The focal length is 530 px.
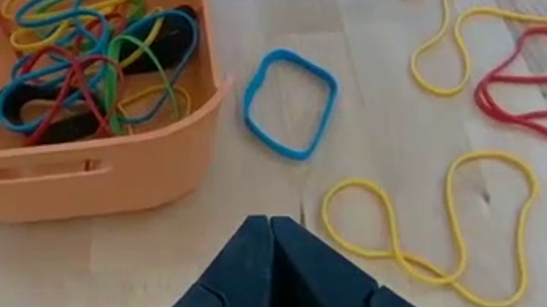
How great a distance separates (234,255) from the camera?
8.4cm

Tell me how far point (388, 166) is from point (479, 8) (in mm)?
128

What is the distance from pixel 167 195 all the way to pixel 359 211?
0.089 meters

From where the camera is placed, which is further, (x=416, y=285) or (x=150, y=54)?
(x=150, y=54)

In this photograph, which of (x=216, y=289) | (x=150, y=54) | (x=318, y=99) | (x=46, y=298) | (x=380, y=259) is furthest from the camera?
(x=318, y=99)

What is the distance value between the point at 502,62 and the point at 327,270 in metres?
0.263

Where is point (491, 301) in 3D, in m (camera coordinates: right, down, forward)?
(0.090, 0.062, 0.233)

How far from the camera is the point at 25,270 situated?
22.3 cm

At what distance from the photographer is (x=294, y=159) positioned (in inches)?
10.38

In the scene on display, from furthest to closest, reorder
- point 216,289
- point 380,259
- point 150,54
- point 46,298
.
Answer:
point 150,54, point 380,259, point 46,298, point 216,289

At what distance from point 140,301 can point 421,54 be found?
20.1 centimetres

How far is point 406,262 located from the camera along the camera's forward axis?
0.240 metres

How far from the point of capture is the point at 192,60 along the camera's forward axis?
0.919 feet

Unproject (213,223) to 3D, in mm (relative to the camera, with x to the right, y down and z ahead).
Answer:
(-28, 32, 242)

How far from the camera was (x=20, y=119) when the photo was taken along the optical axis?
256mm

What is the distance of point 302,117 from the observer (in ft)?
0.910

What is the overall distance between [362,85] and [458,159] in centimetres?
6.2

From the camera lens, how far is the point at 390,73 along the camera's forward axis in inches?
11.67

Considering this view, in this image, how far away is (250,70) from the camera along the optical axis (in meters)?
0.292

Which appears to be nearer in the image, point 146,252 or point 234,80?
point 146,252

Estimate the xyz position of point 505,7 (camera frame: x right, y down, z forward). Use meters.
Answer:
(0.135, -0.086, 0.329)

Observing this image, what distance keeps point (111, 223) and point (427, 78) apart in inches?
7.22

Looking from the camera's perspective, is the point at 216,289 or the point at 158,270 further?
the point at 158,270
